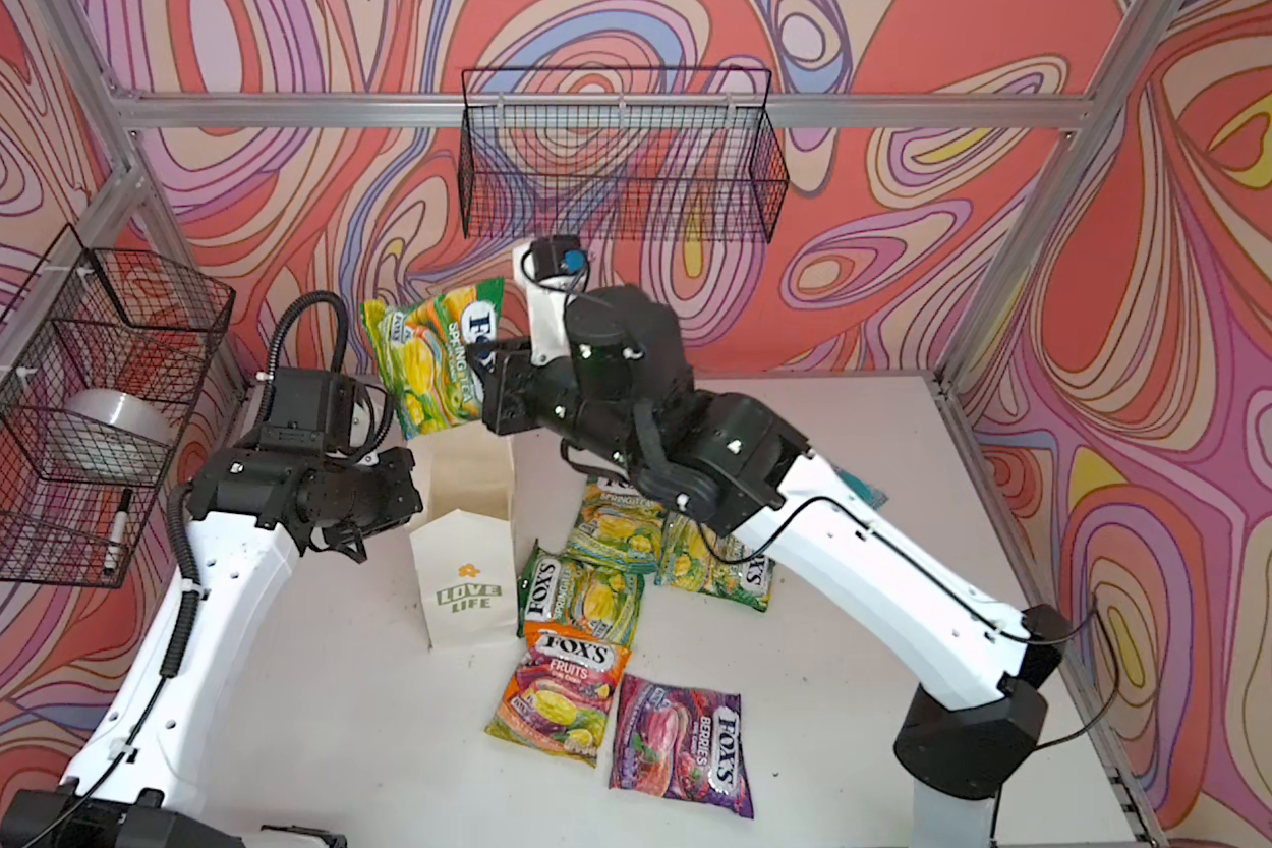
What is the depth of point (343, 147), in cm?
97.7
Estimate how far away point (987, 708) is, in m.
0.450
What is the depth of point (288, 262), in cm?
110.5
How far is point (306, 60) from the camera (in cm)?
89.6
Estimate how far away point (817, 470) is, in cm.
47.6
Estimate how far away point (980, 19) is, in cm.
87.4
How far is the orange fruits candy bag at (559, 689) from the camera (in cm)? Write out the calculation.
Actual span ≈ 13.4 cm
Endpoints: (541, 746), (577, 632)
Span in pixels = √((577 − 541)² + (746 − 632)²) = 120 px
Focal length ≈ 750 px
Depth = focal length × actual span / span in pixels = 750 × 13.4 / 120 = 83.8 cm
